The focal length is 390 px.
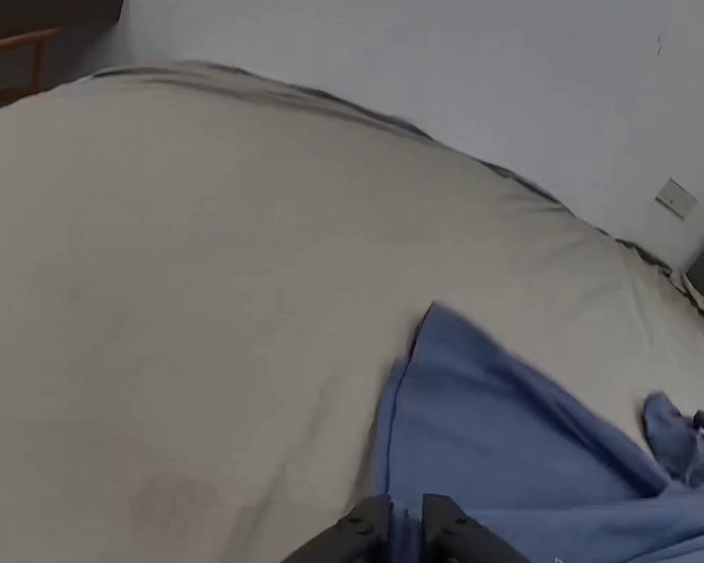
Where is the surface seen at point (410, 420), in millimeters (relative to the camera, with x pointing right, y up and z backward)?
(42, -102, -270)

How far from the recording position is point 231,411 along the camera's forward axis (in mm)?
236

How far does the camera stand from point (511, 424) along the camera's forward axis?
10.92 inches

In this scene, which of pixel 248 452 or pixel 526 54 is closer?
pixel 248 452

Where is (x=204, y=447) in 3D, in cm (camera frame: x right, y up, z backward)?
(-9.2, -9.6, -21.0)

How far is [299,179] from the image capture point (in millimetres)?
549

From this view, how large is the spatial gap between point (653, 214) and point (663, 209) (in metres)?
0.04

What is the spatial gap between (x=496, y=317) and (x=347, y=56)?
0.94 m

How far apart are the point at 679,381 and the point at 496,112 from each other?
34.94 inches

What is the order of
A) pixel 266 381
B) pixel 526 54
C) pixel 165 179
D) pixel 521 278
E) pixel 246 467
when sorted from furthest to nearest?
pixel 526 54, pixel 521 278, pixel 165 179, pixel 266 381, pixel 246 467

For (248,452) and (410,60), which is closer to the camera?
(248,452)

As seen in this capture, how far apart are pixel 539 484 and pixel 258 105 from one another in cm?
86.8

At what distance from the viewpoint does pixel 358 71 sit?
105.1 cm

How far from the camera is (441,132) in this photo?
3.656 ft

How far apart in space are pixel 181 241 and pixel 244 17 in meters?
1.00

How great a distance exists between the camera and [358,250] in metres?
0.45

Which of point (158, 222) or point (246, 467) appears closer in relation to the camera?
point (246, 467)

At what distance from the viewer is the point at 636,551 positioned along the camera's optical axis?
0.17m

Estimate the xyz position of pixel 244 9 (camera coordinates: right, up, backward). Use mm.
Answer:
(-347, 823, -977)

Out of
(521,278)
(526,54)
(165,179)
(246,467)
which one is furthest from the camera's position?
(526,54)

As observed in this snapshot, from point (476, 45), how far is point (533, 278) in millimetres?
779

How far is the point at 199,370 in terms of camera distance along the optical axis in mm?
254

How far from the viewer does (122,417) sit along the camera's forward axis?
0.21 meters
